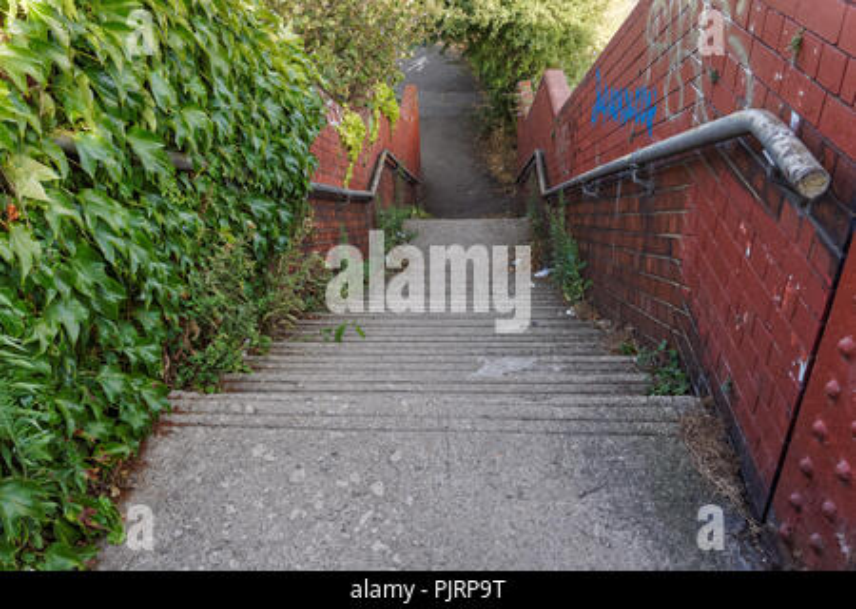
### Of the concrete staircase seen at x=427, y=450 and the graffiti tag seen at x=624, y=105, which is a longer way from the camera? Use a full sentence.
Comparing how far the concrete staircase seen at x=427, y=450 and the graffiti tag seen at x=624, y=105 are from the camera, the farther is the graffiti tag.

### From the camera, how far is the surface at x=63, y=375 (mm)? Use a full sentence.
Looking through the camera, the surface at x=63, y=375 is about 1756mm away.

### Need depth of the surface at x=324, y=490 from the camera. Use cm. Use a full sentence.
In this image, the depth of the surface at x=324, y=490 is roughly 189.9cm.

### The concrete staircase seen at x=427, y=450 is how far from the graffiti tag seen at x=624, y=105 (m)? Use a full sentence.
Between the graffiti tag seen at x=624, y=105 and the concrete staircase seen at x=427, y=450, the distance is 2.425m.

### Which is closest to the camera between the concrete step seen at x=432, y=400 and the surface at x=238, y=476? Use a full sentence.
Between the concrete step seen at x=432, y=400 and the surface at x=238, y=476, the one more in the foreground is the surface at x=238, y=476.

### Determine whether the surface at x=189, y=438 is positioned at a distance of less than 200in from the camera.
Yes.

